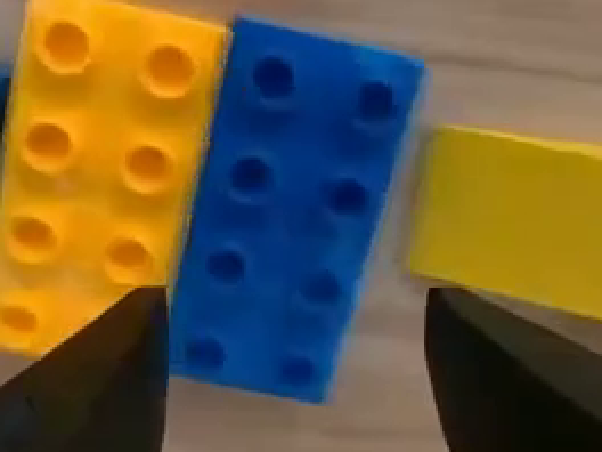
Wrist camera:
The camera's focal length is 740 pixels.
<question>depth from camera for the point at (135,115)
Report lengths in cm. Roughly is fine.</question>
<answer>About 11 cm from the camera.</answer>
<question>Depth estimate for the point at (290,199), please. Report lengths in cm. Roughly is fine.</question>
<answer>Approximately 12 cm.</answer>
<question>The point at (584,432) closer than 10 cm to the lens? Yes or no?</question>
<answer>Yes.</answer>
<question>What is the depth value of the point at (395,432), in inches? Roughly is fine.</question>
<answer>The camera is 6 in from the point at (395,432).</answer>
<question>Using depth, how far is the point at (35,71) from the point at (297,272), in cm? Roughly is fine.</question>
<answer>About 5 cm, straight-line.</answer>
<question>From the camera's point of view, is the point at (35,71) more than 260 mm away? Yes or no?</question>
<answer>No.</answer>
